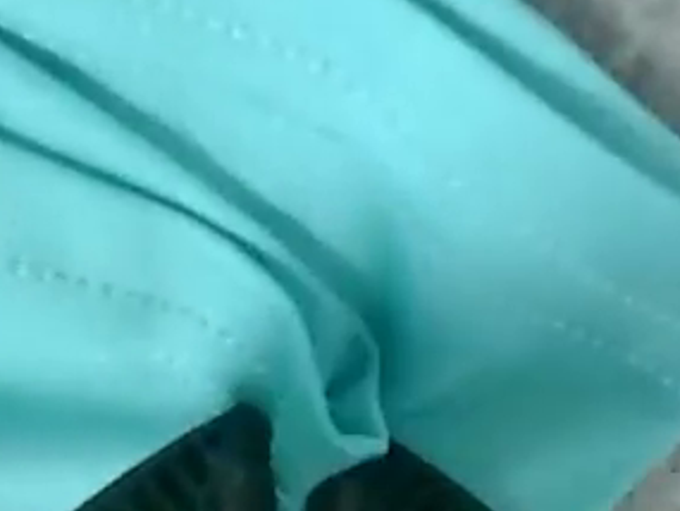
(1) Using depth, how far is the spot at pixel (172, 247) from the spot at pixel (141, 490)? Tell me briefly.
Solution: They're about 2.5 cm apart.
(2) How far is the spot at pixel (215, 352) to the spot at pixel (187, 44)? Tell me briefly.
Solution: Somewhere around 3.3 cm.
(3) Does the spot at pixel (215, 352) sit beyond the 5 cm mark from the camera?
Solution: Yes.
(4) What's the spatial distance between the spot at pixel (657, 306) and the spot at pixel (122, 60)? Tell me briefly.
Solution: roughly 5.8 cm
